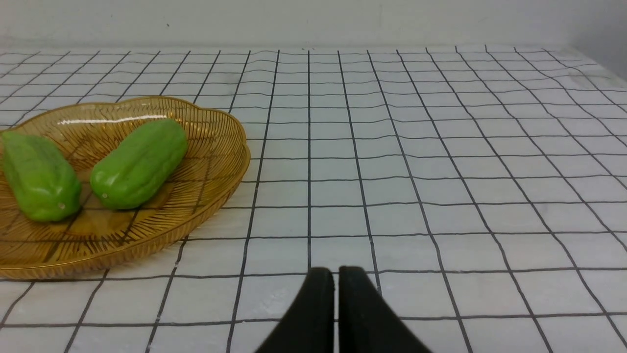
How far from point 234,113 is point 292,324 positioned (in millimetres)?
471

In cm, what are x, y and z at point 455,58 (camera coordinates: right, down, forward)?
(20.3, -19.3, 68.3)

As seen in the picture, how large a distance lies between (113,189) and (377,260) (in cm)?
21.0

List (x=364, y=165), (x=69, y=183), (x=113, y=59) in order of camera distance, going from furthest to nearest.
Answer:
(x=113, y=59), (x=364, y=165), (x=69, y=183)

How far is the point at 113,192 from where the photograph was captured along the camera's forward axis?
34.7 centimetres

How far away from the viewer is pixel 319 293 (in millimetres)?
98

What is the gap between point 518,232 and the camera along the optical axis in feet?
1.139

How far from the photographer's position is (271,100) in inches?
22.13

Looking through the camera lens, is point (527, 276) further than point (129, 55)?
No

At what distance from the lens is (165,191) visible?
39.9 cm

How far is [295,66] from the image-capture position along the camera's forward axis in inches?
26.17

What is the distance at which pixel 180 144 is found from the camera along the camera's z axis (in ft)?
1.359

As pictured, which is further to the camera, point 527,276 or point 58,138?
point 58,138

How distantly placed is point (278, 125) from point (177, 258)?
223mm

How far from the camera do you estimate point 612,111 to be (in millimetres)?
523

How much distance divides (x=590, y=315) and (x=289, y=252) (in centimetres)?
20.4

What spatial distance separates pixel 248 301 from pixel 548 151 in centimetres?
33.5

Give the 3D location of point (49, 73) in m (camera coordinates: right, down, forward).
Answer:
(-0.390, -0.159, 0.636)

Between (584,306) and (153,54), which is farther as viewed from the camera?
(153,54)

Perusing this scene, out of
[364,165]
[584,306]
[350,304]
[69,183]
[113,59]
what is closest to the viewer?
[350,304]

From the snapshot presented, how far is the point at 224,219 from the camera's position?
365 millimetres

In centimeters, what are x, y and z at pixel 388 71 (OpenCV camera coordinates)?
(9.5, -16.4, 64.4)

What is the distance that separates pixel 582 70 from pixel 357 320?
677 mm
